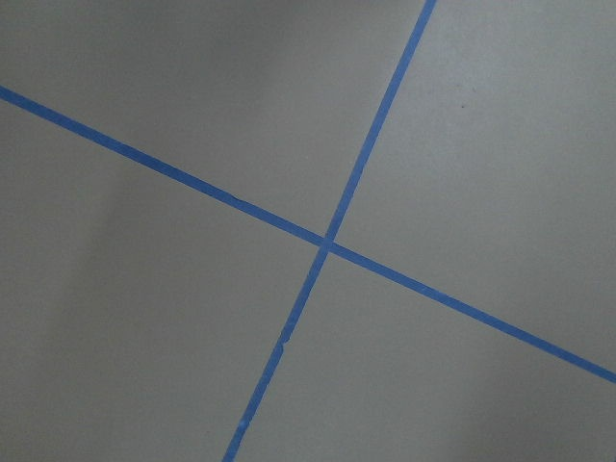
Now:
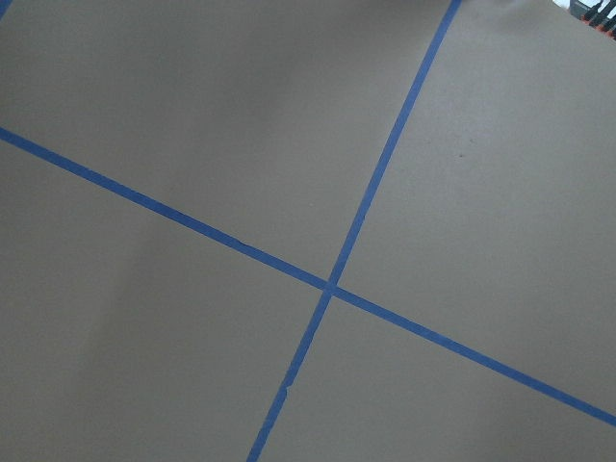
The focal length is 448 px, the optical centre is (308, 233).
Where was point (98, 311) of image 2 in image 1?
[86, 268]
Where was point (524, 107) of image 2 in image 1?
[529, 55]
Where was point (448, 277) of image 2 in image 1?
[446, 233]
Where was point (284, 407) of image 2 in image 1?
[280, 363]
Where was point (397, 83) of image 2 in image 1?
[397, 27]
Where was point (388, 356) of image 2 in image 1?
[384, 312]
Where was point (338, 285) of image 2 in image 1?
[335, 241]
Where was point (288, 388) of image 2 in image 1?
[284, 344]
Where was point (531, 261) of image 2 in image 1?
[530, 216]
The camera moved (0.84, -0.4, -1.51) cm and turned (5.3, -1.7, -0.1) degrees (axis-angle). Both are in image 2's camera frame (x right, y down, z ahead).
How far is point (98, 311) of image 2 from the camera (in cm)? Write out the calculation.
In image 1: (86, 268)
Lens distortion: small
Corrected for the turn = (86, 268) rotated by (-5.3, 1.7, 0.1) degrees = (100, 309)
Shift in x = 100 - 98 = 2 px, too small to triangulate
Estimated depth ≈ 41.0 cm
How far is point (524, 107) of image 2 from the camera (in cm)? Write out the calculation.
In image 1: (529, 55)
Lens distortion: small
Corrected for the turn = (529, 55) rotated by (-5.3, 1.7, 0.1) degrees = (539, 100)
Shift in x = 539 - 524 = 15 px
Pixels from centre = 539 - 308 = 231 px
Depth = (focal length * move right - pixels from centre * move ahead) / shift = (448 * 0.84 - 231 * (-1.51)) / 15 = (376.32 - (-348.81)) / 15 = 725.13 / 15 = 48.3 cm
